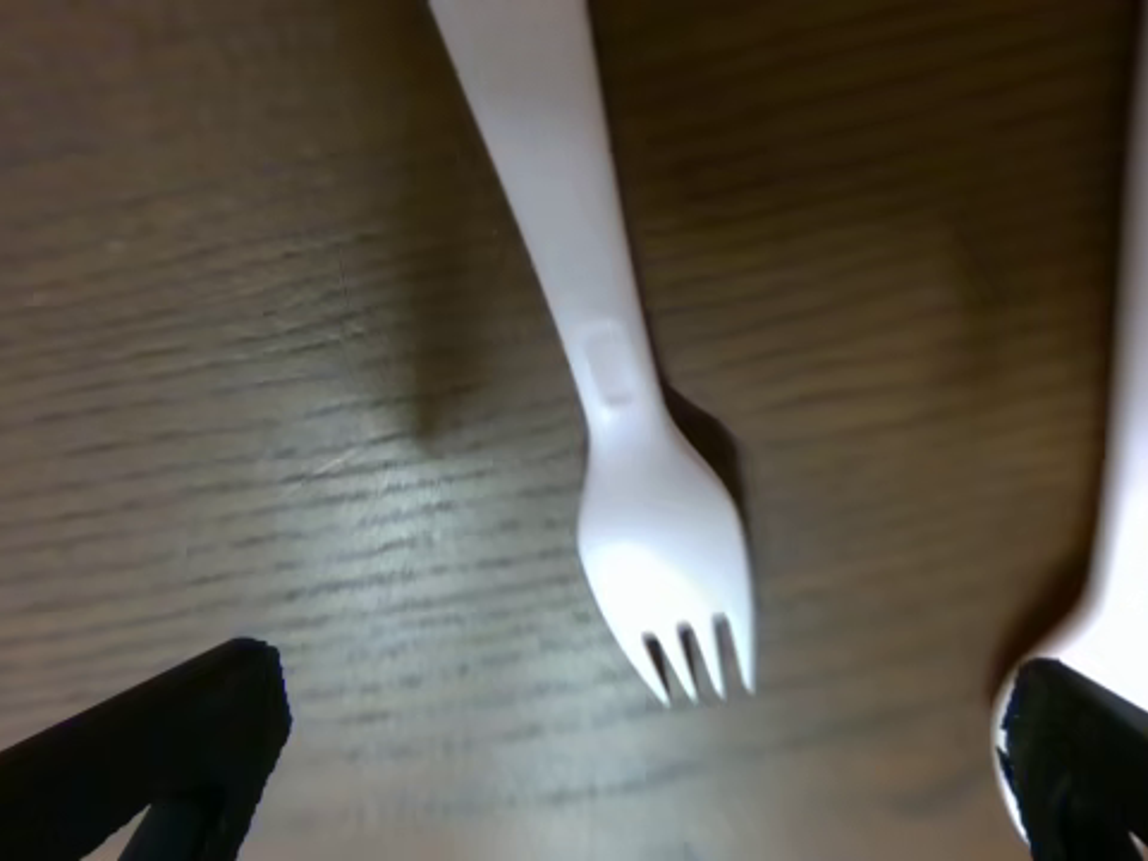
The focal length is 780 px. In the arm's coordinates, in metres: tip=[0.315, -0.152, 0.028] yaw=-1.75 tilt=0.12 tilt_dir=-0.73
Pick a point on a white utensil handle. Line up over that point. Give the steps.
White utensil handle: pixel (515, 39)
Going straight down, the gripper lands at: (625, 566)
Offset right in the image ≈ -0.016 m
Offset up in the image ≈ 0.081 m
Image right, in the arm's axes = (cos(yaw), sin(yaw)) = (cos(-1.75), sin(-1.75)) = (-0.178, -0.984)
Image up, in the arm's axes = (-sin(yaw), cos(yaw)) = (0.984, -0.178)
Move = offset right × image right + offset up × image up = -0.016 × (-0.178, -0.984) + 0.081 × (0.984, -0.178) = (0.083, 0.001) m
New position = tip + move = (0.315, -0.152) + (0.083, 0.001) = (0.398, -0.151) m
Distance to move = √(0.083² + 0.001²) = 0.083 m
Lined up before the move (within 0.02 m)? 0.083 ≥ 0.02, so no
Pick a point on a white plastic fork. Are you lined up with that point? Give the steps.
White plastic fork: pixel (658, 524)
Going straight down, the gripper lands at: (625, 566)
Offset right in the image ≈ 0.006 m
Offset up in the image ≈ 0.007 m
Image right, in the arm's axes = (cos(yaw), sin(yaw)) = (cos(-1.75), sin(-1.75)) = (-0.178, -0.984)
Image up, in the arm's axes = (-sin(yaw), cos(yaw)) = (0.984, -0.178)
Move = offset right × image right + offset up × image up = 0.006 × (-0.178, -0.984) + 0.007 × (0.984, -0.178) = (0.006, -0.007) m
New position = tip + move = (0.315, -0.152) + (0.006, -0.007) = (0.321, -0.159) m
Distance to move = √(0.006² + (-0.007)²) = 0.009 m
Lined up (within 0.02 m)? 0.009 < 0.02, so yes
